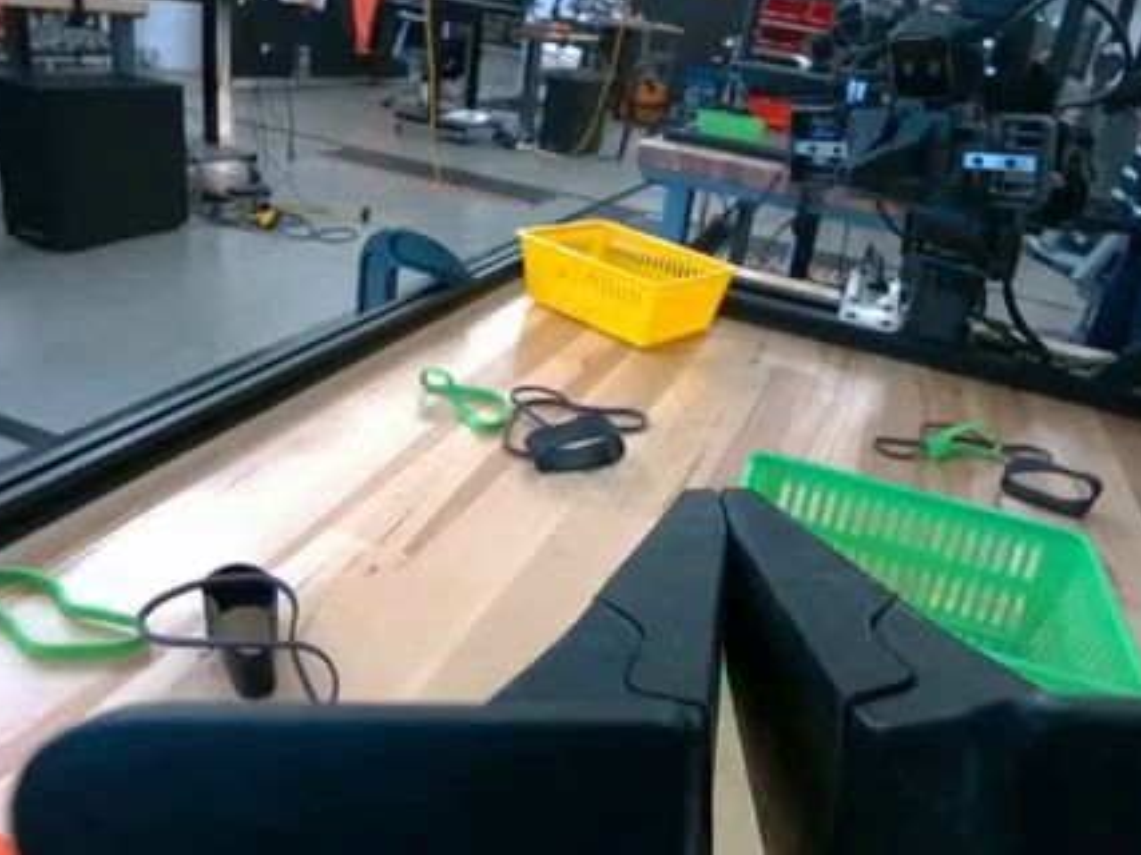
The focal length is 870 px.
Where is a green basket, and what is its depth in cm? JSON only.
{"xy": [995, 573], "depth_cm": 38.4}
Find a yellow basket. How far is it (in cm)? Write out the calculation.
Location: (615, 276)
Edge pixels: (522, 246), (710, 315)
Size in pixels = sqrt((710 - 522)^2 + (315 - 246)^2) = 200 px
Real size ≈ 16.1 cm
Distance = focal length * real size / size in pixels = 870 * 16.1 / 200 = 70.0 cm
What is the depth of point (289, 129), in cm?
534.2
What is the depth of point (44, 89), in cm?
289.4
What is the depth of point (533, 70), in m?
5.523
